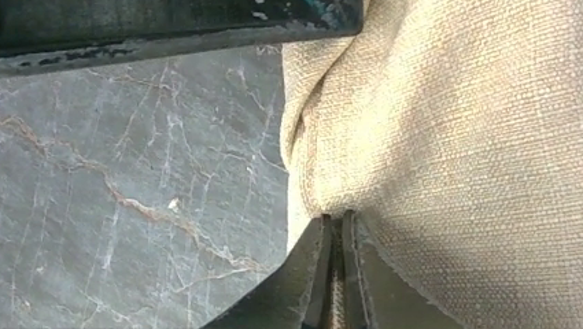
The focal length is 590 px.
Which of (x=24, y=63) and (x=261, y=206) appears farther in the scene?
(x=261, y=206)

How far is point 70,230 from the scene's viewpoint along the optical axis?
0.732ft

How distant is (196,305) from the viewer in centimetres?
19.1

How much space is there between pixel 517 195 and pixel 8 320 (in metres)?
0.20

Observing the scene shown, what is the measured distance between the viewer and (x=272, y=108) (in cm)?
17.9

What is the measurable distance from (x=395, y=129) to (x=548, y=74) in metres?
0.04

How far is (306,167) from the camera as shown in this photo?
15.6cm

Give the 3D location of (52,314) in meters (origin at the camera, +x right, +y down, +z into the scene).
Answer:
(-0.087, 0.055, 0.226)

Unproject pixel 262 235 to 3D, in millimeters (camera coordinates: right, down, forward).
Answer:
(-8, 21, 178)

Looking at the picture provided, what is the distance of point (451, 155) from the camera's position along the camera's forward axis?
128 mm

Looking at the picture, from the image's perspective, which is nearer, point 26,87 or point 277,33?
point 277,33

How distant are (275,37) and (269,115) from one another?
0.194 ft

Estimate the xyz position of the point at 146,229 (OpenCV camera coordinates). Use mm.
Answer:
(-48, 22, 204)

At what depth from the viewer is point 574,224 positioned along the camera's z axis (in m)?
0.11

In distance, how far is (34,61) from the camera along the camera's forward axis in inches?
4.08

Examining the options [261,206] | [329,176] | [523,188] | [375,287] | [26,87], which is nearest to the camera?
[375,287]

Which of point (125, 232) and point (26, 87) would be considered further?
point (26, 87)

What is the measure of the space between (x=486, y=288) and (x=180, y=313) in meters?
0.11

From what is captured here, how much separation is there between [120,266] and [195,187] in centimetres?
4.3

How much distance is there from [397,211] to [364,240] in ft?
0.06

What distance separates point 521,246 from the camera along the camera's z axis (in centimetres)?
11.9

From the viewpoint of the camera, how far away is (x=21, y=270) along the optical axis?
237 millimetres

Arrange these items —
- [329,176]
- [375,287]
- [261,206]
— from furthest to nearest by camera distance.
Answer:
[261,206], [329,176], [375,287]
